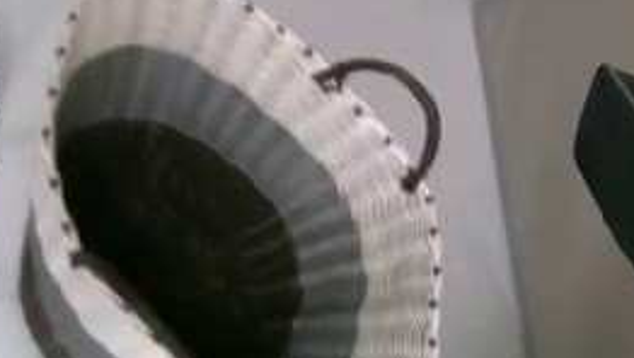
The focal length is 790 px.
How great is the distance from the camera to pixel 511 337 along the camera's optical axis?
1.367 metres

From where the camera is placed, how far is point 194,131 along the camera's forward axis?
39.37 inches

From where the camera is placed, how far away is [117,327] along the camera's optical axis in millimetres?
654

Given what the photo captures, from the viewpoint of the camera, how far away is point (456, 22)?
58.85 inches

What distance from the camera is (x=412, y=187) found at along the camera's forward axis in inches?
31.20

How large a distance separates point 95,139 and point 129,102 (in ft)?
0.262

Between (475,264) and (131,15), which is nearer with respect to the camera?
(131,15)

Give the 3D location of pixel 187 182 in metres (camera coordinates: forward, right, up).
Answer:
(1.071, -0.180, -0.004)

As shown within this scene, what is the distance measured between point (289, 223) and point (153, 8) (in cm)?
34.3

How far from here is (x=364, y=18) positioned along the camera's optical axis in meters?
1.399

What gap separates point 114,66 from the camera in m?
0.866

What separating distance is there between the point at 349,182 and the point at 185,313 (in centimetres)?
35.7

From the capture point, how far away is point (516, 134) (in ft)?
4.626

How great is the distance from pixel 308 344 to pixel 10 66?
1.886 ft

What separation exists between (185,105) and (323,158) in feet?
0.648

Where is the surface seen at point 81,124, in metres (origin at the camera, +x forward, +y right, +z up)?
(0.945, -0.294, 0.067)

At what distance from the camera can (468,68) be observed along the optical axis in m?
1.477

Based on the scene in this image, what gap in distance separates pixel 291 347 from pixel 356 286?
149 millimetres

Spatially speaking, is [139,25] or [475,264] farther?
[475,264]

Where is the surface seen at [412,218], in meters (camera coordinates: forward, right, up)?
(0.803, 0.092, -0.038)
